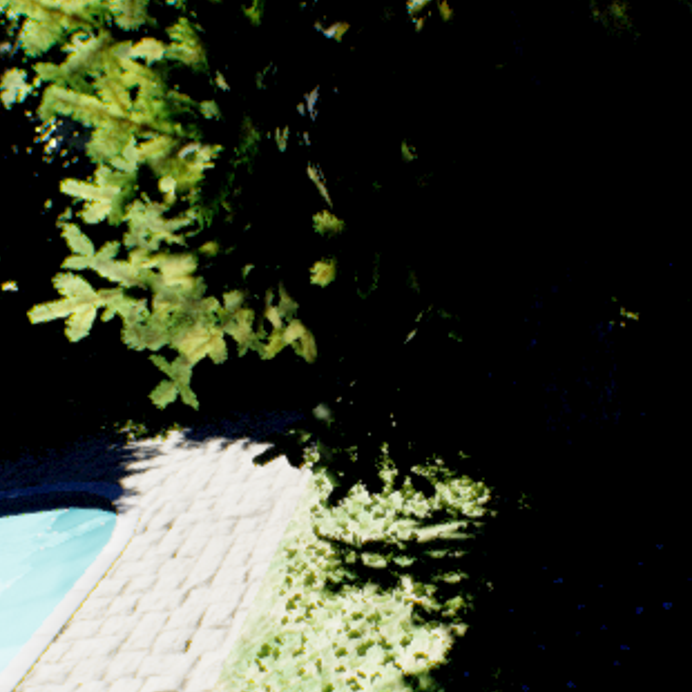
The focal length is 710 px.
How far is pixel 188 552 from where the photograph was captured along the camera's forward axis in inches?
363

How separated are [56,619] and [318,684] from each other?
12.6ft

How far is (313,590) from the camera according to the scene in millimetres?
7667

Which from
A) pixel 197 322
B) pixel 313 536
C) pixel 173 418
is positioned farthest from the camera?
pixel 173 418

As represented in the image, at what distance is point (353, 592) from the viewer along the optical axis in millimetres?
7477

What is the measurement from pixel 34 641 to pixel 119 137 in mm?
5572

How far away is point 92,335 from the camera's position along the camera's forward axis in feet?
83.6

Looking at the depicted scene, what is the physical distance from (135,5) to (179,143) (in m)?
1.05

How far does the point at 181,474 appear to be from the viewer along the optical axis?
11842 mm

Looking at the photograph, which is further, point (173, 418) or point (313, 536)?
point (173, 418)

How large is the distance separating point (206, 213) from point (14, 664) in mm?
6184

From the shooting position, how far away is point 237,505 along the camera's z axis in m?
10.2

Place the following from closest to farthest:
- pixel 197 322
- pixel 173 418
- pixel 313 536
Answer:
1. pixel 197 322
2. pixel 313 536
3. pixel 173 418

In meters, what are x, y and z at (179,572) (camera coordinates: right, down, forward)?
(-2.09, 2.91, 8.78)

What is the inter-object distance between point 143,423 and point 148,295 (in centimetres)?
818

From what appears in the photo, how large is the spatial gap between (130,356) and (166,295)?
1415cm

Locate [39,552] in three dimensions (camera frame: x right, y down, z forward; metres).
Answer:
(-5.59, 3.87, 12.95)

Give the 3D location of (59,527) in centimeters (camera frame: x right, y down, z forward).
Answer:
(-509, 334, 1270)

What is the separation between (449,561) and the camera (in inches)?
299

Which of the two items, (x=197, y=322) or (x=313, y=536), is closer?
(x=197, y=322)

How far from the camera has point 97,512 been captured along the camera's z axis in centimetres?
1223

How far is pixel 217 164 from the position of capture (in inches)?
169
